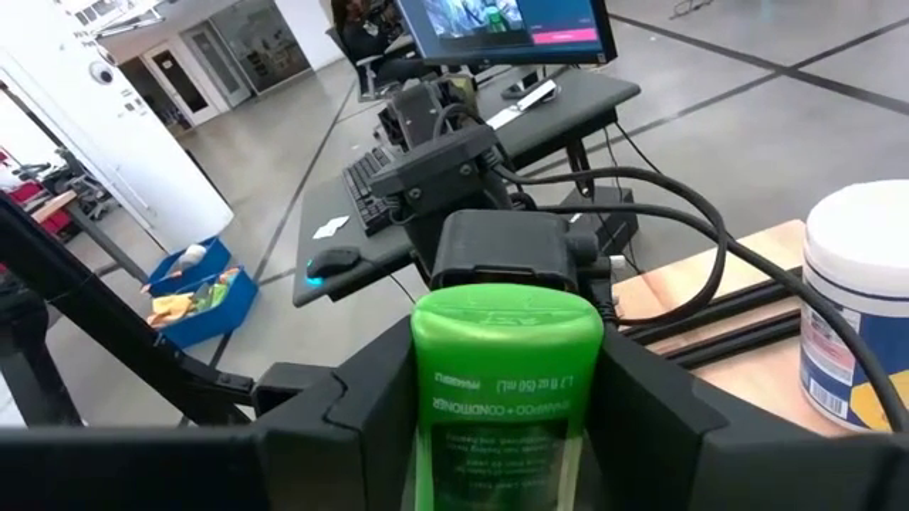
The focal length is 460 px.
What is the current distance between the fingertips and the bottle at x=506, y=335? 1.2 inches.
